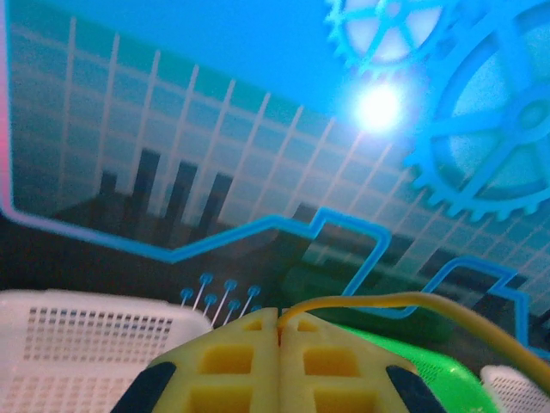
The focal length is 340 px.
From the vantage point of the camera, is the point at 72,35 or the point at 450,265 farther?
the point at 450,265

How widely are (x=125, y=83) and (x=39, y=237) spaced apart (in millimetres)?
246

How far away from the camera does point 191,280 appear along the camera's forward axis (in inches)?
19.01

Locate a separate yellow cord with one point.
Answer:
(412, 300)

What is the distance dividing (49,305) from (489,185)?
55.3cm

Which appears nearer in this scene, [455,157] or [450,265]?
[455,157]

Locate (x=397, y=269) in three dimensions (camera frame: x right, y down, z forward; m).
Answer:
(0.180, 0.093, 0.489)

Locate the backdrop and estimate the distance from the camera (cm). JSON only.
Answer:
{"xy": [172, 173], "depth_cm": 38.8}

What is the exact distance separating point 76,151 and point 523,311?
704 millimetres

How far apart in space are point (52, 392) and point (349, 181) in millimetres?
439

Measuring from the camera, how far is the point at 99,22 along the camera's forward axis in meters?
0.30

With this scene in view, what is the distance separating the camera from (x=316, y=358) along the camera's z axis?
0.07 m

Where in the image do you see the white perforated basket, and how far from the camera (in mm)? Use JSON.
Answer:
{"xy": [86, 343], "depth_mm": 421}

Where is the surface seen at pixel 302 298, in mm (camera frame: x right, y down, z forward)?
(43, 143, 515)

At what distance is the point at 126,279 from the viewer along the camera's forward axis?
18.73 inches

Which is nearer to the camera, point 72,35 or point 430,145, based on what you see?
point 72,35

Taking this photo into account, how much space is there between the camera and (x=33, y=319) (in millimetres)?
388

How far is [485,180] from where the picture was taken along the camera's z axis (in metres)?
0.41

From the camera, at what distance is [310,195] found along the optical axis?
0.41 metres

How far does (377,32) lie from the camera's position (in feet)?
1.04
